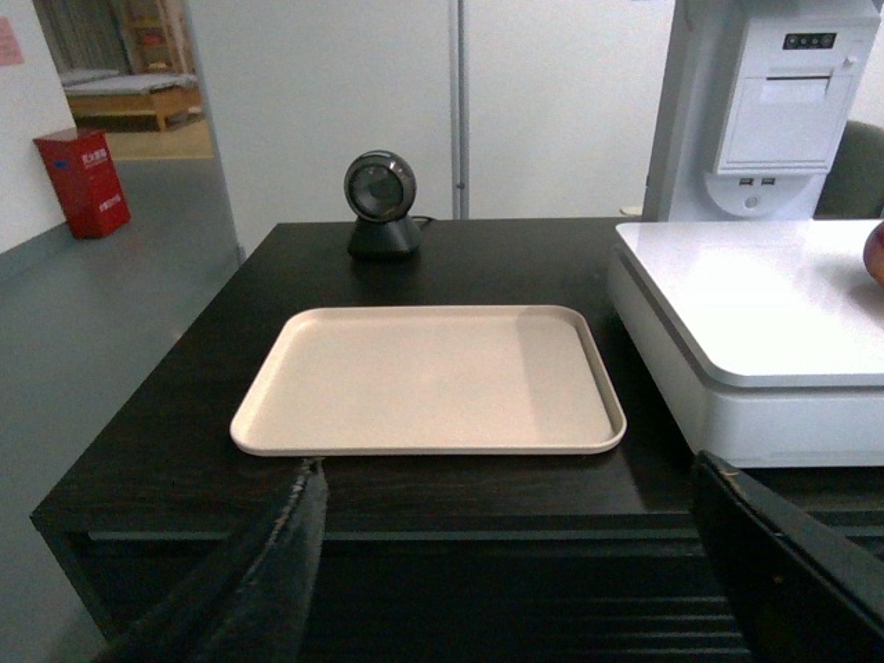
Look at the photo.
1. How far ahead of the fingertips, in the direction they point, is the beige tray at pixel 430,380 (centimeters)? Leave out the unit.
33
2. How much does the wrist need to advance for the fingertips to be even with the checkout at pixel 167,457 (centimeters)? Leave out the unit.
24
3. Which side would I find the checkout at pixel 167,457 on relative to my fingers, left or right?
left
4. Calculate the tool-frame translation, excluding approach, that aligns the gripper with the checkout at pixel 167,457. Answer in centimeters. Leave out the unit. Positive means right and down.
-22, 21
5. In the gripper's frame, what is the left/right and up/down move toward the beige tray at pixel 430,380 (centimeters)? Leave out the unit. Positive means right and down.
-3, 21
